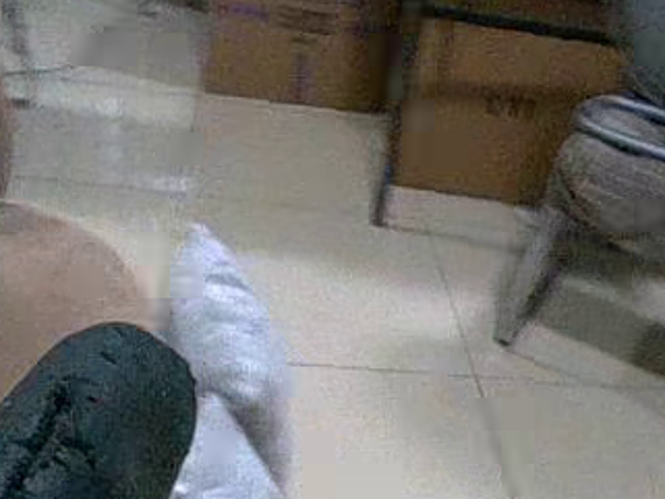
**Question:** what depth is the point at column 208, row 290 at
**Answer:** About 35.4 inches.

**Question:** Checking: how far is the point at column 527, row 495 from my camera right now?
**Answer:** About 47.6 inches.

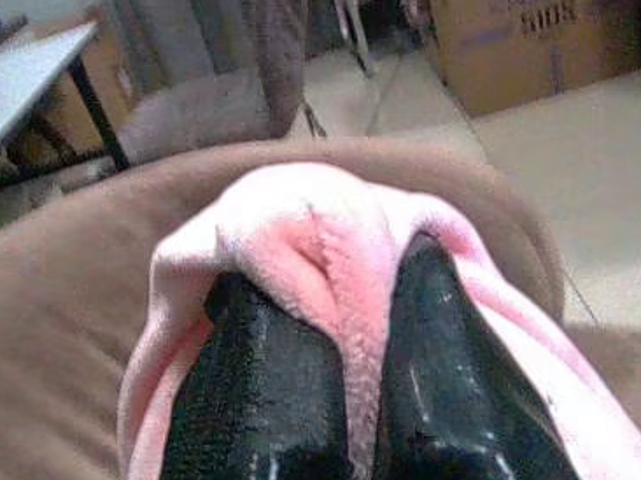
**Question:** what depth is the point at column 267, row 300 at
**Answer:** About 2.8 inches.

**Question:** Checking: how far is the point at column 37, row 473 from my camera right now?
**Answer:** About 18.1 inches.

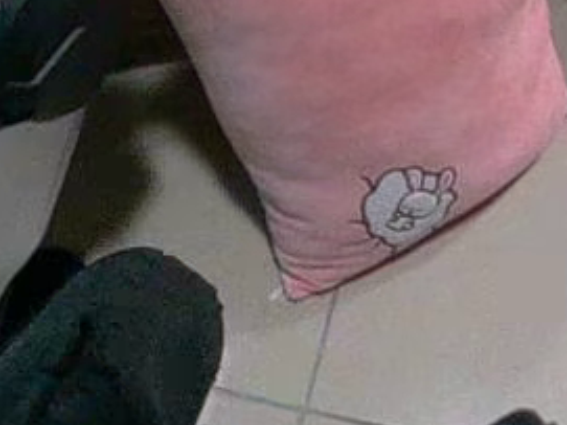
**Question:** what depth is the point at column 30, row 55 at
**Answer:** About 16.8 inches.

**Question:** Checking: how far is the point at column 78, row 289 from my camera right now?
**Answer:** About 3.6 inches.

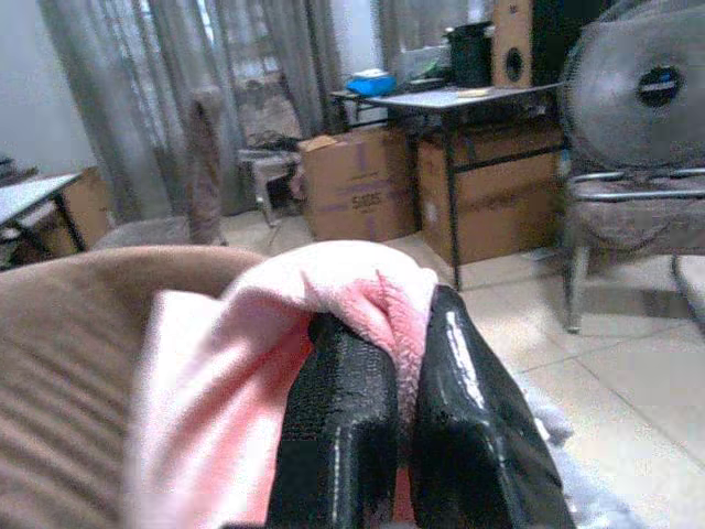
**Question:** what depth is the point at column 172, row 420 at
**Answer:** About 4.1 inches.

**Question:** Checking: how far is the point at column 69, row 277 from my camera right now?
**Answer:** About 25.7 inches.

